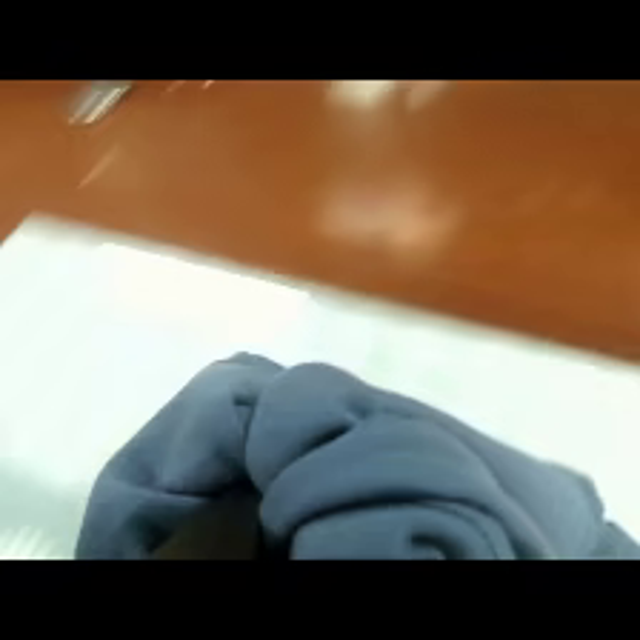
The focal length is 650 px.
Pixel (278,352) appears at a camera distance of 782 millimetres.
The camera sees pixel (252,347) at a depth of 792 millimetres.
